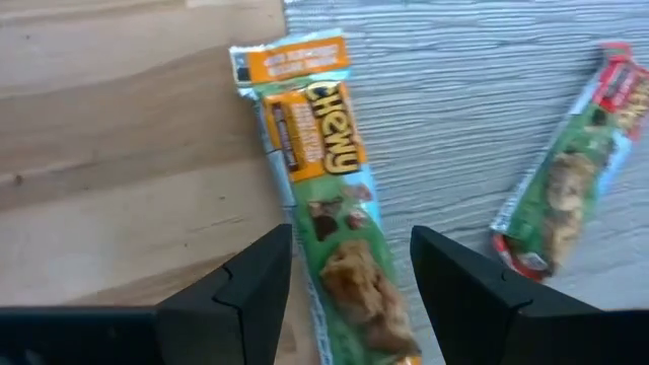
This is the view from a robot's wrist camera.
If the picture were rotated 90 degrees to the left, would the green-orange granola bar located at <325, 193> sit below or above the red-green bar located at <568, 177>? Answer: below
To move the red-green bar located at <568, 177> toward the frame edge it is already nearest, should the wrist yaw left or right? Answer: left
